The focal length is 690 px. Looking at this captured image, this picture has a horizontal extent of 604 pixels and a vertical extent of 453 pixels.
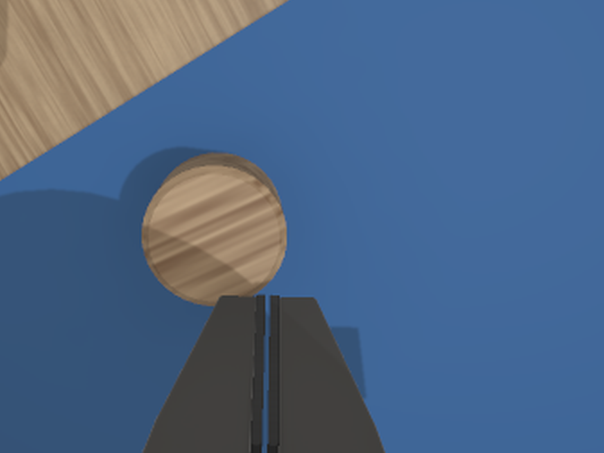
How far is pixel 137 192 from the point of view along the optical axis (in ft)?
0.462

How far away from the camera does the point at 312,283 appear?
149 millimetres

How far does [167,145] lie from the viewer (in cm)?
13.9

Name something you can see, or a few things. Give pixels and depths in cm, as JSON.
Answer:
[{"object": "cylinder", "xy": [214, 230], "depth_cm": 12.3}]

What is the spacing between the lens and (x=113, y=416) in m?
0.152

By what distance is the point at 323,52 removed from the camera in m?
0.137

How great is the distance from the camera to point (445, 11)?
137mm

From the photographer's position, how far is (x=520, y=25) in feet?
0.457
